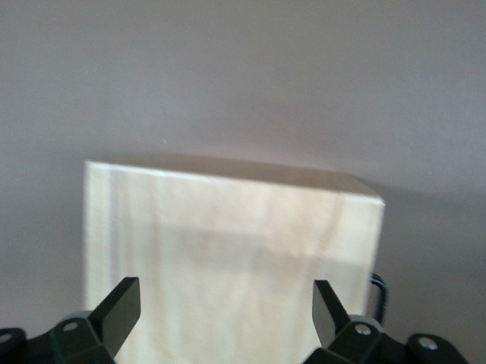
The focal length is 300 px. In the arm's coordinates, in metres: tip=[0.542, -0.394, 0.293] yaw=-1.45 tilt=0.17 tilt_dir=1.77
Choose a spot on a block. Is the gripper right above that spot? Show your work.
Block: at (226, 240)
Going straight down, the gripper lands at: (250, 248)
Error right in the picture: about -0.020 m
Error up in the picture: about 0.006 m
Picture right, in the arm's axes = (cos(yaw), sin(yaw)) = (cos(-1.45), sin(-1.45)) = (0.121, -0.993)
Picture up, in the arm's axes = (-sin(yaw), cos(yaw)) = (0.993, 0.121)
Move = error right * picture right + error up * picture up = -0.020 * (0.121, -0.993) + 0.006 * (0.993, 0.121) = (0.004, 0.021) m
Goal = tip + move = (0.542, -0.394) + (0.004, 0.021) = (0.546, -0.373) m
Distance to move = sqrt(0.004^2 + 0.021^2) = 0.021 m
Lined up (within 0.02 m)? 0.021 >= 0.02, so no
